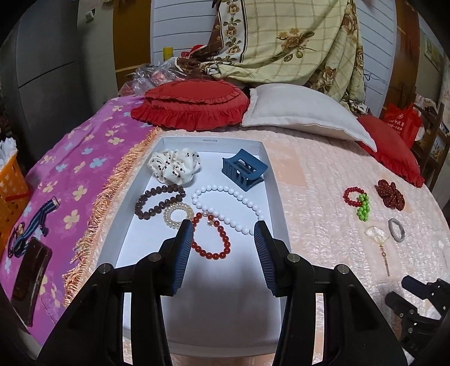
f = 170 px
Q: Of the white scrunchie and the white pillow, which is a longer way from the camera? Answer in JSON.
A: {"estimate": "white pillow"}
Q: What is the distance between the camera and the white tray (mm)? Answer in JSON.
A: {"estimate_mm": 259}
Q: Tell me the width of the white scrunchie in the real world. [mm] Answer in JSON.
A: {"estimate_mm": 82}
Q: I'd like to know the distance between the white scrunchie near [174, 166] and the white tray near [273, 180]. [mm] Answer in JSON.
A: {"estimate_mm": 151}
